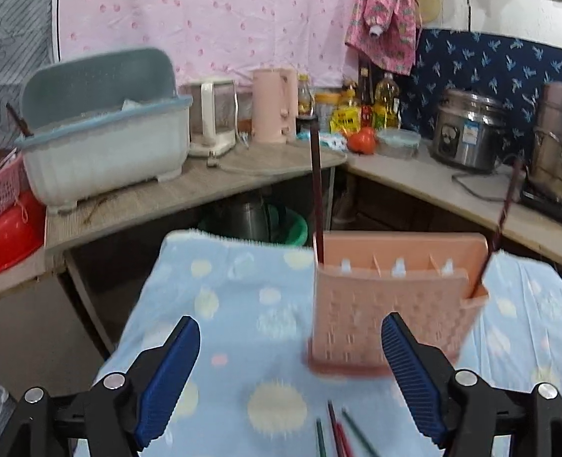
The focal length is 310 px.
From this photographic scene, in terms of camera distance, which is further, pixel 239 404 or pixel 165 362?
pixel 239 404

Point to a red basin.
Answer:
(4, 236)

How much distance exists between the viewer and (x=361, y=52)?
1.117 m

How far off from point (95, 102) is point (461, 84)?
1285 mm

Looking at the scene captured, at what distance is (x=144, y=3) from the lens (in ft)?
2.034

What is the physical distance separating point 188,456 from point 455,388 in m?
0.266

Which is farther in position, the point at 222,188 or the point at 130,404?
the point at 222,188

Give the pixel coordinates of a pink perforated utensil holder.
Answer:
(393, 306)

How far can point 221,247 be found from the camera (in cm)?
50.3

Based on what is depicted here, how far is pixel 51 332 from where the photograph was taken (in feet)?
1.691

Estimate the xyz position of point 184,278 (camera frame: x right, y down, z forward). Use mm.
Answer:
(-143, 74, 439)

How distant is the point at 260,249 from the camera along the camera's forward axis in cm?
50.3

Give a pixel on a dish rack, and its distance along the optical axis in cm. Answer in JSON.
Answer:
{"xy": [104, 146], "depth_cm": 52.7}

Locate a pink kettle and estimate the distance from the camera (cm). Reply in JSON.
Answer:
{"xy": [271, 104], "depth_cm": 90.3}

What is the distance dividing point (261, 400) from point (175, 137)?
1.819 feet

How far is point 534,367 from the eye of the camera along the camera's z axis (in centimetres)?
26.5

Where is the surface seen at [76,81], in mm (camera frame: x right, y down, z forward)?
(-488, -352, 552)

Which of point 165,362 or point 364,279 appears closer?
point 165,362

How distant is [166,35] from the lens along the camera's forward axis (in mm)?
707

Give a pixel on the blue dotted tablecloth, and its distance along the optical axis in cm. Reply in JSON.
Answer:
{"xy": [228, 361], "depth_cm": 32.6}

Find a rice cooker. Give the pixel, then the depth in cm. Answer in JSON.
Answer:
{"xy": [470, 136], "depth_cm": 80.9}

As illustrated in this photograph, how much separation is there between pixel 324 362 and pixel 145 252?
75.0 centimetres

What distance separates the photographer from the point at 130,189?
63.3 centimetres
